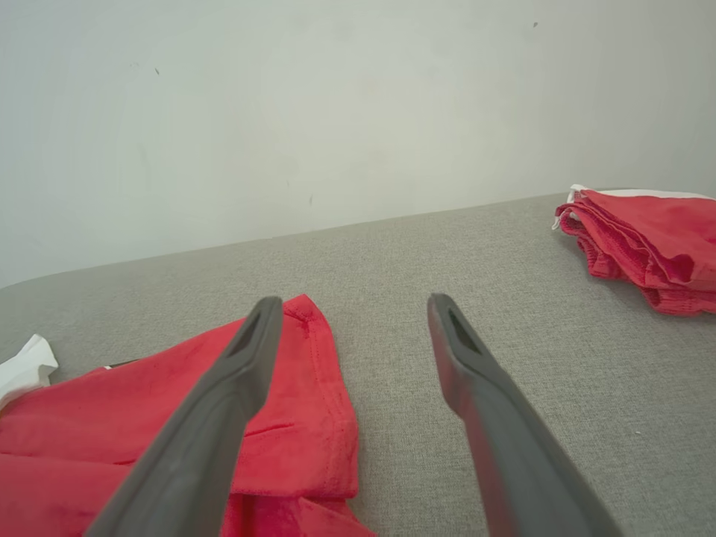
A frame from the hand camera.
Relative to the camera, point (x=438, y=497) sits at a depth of 17.2 centimeters.
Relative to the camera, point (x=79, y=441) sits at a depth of 20.1 centimeters.
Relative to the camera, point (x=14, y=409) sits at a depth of 23.9 centimeters.
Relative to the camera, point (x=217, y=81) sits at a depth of 59.3 centimeters.
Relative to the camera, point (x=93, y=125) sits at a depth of 63.5 centimeters.
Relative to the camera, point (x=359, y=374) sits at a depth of 24.2 centimeters.
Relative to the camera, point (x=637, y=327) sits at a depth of 23.2 centimeters.
